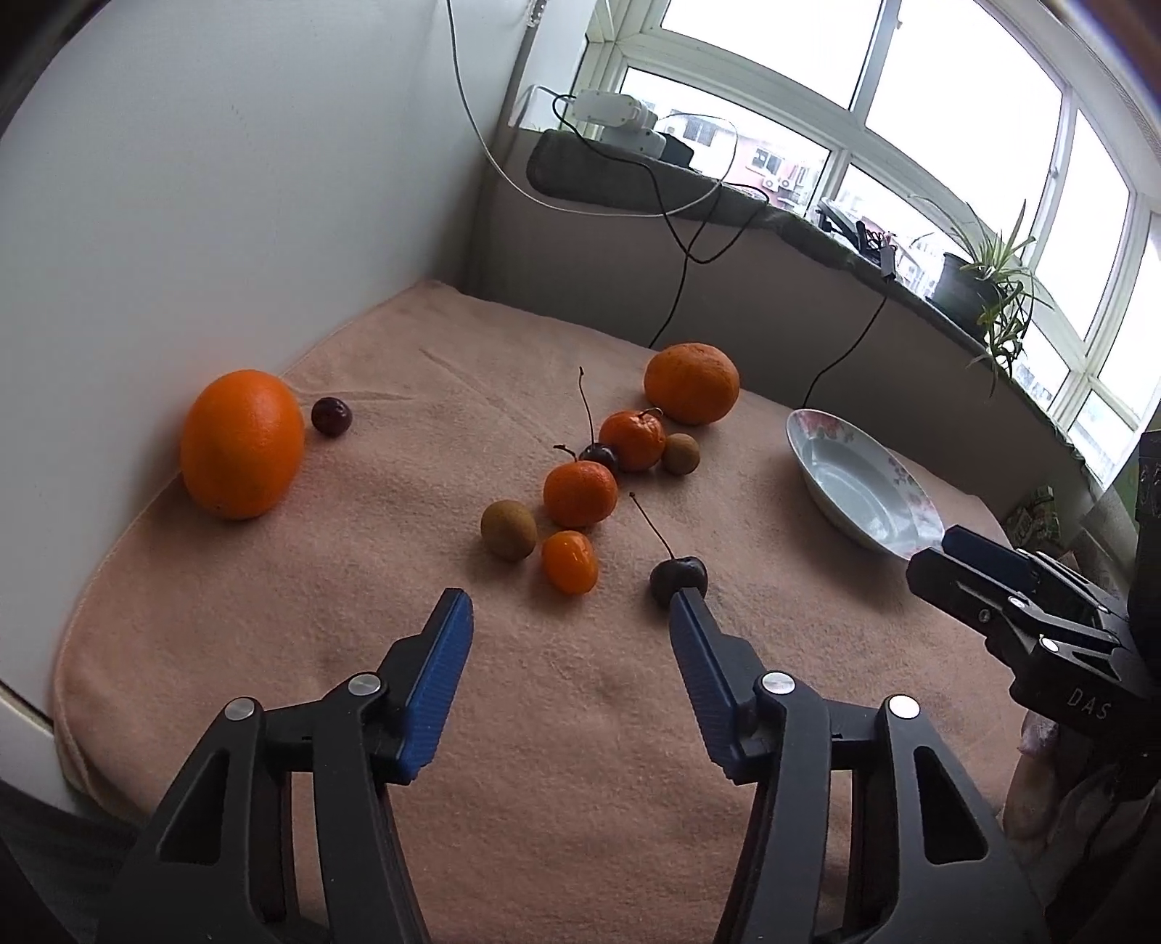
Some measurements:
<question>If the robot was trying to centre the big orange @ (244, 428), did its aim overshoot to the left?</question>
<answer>No.</answer>
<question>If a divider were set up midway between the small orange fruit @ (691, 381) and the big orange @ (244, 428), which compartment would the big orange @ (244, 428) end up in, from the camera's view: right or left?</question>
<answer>Left.</answer>
